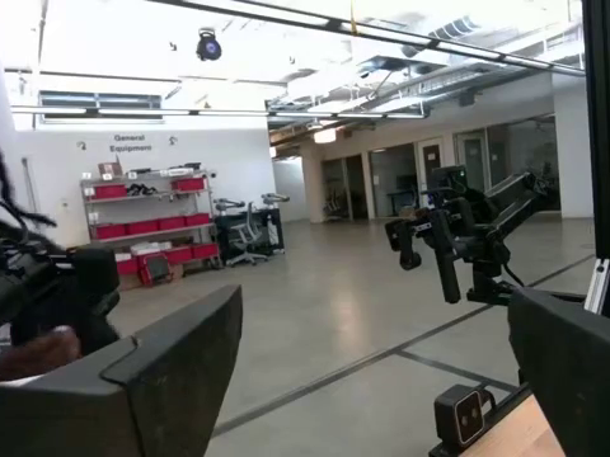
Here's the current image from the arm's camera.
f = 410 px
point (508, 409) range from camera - 44 centimetres
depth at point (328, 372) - 220 centimetres
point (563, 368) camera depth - 8 centimetres
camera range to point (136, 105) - 468 centimetres
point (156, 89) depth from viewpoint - 473 centimetres
